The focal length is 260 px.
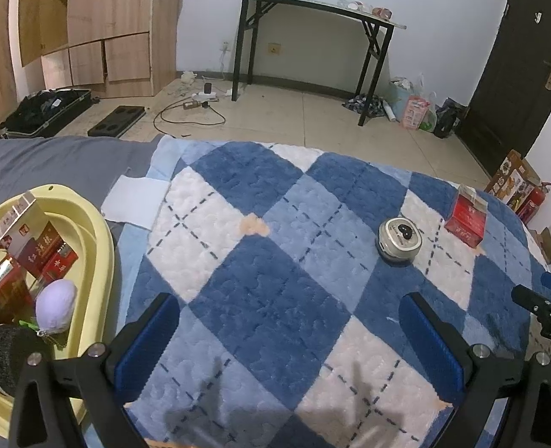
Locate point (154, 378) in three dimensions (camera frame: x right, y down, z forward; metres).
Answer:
(-0.097, 0.122, 0.165)

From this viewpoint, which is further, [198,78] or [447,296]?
[198,78]

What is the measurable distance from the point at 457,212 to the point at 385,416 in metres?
0.252

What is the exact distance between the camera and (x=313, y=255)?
0.248m

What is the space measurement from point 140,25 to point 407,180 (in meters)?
1.668

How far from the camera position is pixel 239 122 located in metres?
1.297

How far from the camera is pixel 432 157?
1.415 metres

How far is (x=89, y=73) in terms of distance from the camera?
1.237 m

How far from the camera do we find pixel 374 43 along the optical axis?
1.263 m

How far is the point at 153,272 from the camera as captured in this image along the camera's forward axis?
219mm

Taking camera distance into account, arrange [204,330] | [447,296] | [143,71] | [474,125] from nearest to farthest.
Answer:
[204,330] < [447,296] < [143,71] < [474,125]

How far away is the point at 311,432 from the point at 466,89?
2.418 metres

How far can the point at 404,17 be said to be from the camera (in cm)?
121.9

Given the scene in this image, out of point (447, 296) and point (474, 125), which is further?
point (474, 125)

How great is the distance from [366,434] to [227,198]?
26.6cm

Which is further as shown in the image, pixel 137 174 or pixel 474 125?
pixel 474 125

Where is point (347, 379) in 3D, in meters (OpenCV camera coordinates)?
(0.057, 0.128, 0.181)

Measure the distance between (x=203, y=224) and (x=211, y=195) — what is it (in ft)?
0.125

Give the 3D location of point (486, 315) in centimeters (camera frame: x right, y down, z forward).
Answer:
(24.2, 10.8, 21.4)

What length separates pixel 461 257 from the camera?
0.857 ft

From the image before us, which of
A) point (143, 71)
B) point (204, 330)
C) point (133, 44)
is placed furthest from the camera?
point (143, 71)

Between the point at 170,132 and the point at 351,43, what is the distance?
1.358 metres

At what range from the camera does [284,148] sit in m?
0.342
